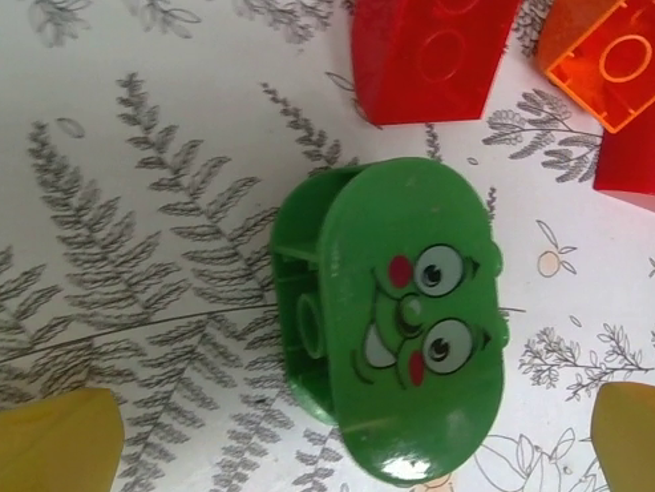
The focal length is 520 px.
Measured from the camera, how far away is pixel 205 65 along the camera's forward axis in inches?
4.37

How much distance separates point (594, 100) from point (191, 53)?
11.0 cm

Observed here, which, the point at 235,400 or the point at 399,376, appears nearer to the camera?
the point at 399,376

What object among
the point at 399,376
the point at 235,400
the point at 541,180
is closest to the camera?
the point at 399,376

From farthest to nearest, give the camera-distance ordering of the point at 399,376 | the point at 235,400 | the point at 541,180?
1. the point at 541,180
2. the point at 235,400
3. the point at 399,376

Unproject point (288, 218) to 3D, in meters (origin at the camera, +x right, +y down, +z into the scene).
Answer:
(-0.008, -0.006, 0.116)

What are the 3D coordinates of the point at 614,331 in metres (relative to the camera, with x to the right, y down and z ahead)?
(0.093, 0.028, 0.165)

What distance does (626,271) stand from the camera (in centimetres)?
16.5

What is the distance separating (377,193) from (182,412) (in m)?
0.064

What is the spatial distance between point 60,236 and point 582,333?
0.480 ft

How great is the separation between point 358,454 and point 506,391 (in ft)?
0.232

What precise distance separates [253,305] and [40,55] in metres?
0.066

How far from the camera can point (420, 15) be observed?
0.106 meters

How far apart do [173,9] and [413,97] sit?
56mm

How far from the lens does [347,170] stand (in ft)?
0.388

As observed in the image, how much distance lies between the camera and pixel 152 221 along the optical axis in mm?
109

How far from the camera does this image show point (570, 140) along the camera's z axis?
0.152 metres

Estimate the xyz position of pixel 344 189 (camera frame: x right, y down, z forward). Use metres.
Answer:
(0.003, -0.010, 0.092)

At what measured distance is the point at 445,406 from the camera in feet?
0.335

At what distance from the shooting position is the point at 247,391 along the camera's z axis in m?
0.120

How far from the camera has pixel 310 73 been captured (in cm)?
12.0

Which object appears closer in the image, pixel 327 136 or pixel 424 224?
pixel 424 224

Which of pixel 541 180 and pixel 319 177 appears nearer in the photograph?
pixel 319 177
